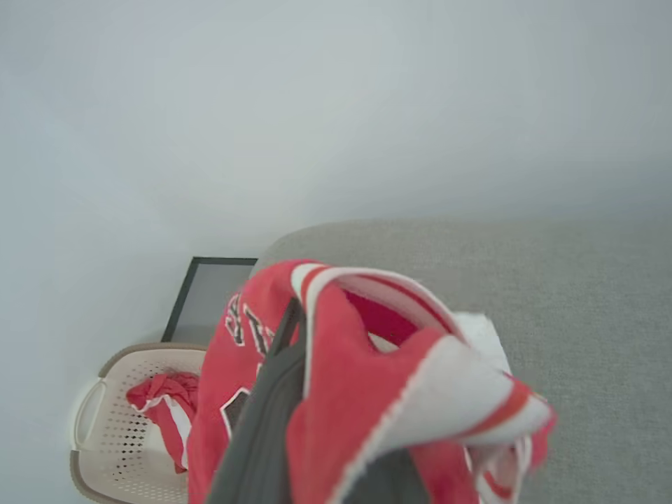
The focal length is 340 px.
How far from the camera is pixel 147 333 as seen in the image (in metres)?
0.67

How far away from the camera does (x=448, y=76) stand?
339 mm

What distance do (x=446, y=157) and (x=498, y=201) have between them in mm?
107

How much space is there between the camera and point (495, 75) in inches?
12.96

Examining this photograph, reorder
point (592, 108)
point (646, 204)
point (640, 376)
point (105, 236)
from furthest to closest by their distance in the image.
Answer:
1. point (105, 236)
2. point (646, 204)
3. point (592, 108)
4. point (640, 376)

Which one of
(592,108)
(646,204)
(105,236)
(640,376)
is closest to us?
(640,376)

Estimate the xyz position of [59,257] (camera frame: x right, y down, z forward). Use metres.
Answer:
(-0.405, 0.009, 0.480)

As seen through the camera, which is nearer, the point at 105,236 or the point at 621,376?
the point at 621,376

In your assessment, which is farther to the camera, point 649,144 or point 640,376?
point 649,144

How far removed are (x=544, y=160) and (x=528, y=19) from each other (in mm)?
171

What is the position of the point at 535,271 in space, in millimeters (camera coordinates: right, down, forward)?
(185, 18, 327)

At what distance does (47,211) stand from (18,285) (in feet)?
0.35

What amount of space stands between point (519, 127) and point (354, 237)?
8.44 inches

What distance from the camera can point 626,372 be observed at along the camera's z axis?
0.26 meters

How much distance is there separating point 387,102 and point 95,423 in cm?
65.7

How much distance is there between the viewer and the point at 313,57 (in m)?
0.35

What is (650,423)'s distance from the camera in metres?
0.24

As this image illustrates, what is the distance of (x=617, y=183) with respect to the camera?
0.41 m

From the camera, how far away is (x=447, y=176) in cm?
45.0

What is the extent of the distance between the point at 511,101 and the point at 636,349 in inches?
9.81

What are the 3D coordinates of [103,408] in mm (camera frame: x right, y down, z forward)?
(-389, 263, 557)

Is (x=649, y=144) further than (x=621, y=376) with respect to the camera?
Yes

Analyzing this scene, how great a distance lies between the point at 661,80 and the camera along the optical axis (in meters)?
0.30
